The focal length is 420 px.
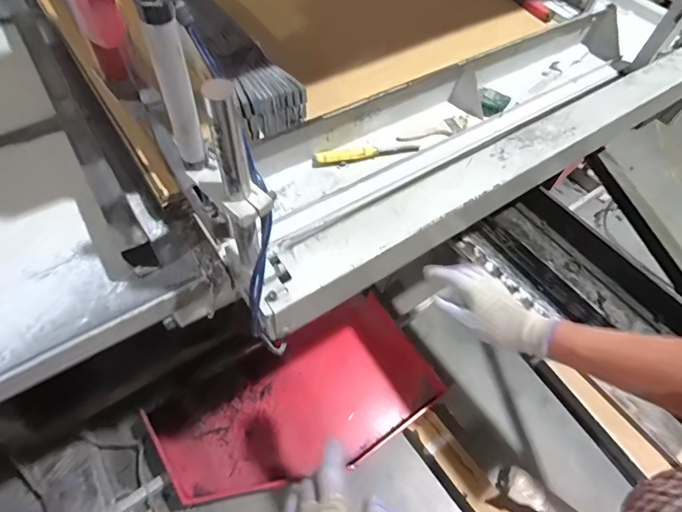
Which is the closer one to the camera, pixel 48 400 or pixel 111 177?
pixel 111 177

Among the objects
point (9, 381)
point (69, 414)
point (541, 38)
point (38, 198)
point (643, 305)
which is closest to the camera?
point (9, 381)

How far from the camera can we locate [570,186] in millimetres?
2188

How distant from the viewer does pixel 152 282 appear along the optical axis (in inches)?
24.80

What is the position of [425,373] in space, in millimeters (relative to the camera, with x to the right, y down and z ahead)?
(285, 396, 1402)

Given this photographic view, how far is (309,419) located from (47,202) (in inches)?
38.36

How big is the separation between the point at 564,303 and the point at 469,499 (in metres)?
0.698

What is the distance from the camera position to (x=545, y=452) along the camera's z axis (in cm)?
139.7

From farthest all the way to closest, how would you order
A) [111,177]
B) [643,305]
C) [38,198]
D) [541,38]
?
1. [541,38]
2. [643,305]
3. [38,198]
4. [111,177]

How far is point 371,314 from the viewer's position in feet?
4.774

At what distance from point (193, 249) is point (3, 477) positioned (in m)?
1.349

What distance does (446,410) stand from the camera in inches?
56.98

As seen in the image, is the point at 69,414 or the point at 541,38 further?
the point at 69,414

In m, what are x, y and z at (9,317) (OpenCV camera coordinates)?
(-0.479, 0.090, 0.603)

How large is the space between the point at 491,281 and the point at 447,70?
52.2 cm

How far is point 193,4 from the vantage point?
848 mm

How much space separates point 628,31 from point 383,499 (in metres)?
1.633

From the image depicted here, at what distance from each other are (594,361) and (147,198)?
0.717 m

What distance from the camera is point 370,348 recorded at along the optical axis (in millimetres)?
1458

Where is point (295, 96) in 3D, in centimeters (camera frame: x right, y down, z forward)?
(-7.6, -26.8, 70.0)

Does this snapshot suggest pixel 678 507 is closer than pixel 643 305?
Yes

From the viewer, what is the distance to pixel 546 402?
57.05 inches

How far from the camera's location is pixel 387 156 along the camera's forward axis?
2.707 feet
